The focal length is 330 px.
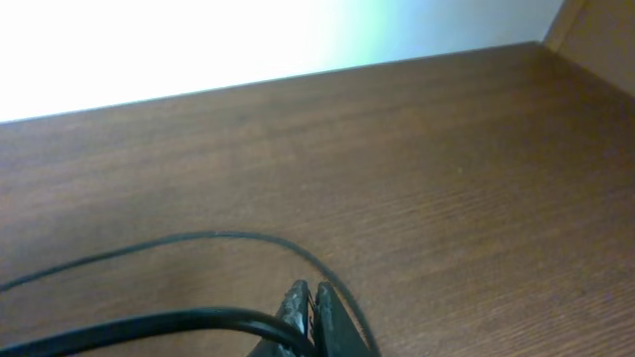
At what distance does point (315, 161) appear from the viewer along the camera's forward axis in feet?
1.005

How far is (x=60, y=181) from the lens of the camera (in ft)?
0.927

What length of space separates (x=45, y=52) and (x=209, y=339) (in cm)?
31.4

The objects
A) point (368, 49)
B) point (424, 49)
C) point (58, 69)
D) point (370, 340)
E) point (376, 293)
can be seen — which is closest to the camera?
point (370, 340)

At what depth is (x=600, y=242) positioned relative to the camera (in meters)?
0.254

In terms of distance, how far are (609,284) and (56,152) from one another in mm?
473

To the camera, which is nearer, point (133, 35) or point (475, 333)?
point (475, 333)

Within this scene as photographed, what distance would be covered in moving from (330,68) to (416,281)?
293 millimetres

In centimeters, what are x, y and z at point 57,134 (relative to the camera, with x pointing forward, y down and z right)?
(32.4, -4.4, -26.3)

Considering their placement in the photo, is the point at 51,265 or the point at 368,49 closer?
the point at 51,265

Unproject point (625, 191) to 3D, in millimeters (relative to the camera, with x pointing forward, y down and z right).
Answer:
(292, 11, 277)

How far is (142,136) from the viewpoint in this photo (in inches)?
12.79

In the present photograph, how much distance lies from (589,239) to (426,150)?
0.147 metres

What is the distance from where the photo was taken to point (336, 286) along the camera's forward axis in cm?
22.5

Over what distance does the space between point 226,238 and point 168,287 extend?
0.051 m

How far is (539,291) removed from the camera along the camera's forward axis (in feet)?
0.738

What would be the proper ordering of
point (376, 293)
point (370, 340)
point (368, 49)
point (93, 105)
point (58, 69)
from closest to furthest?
point (370, 340), point (376, 293), point (58, 69), point (93, 105), point (368, 49)

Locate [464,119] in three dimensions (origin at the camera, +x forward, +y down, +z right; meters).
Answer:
(0.358, -0.065, 0.162)

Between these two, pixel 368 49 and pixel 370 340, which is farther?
pixel 368 49

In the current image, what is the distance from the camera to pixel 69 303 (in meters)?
0.211

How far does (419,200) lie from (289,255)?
0.120 meters

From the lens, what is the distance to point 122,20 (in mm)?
310

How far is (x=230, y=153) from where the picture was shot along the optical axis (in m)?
0.311
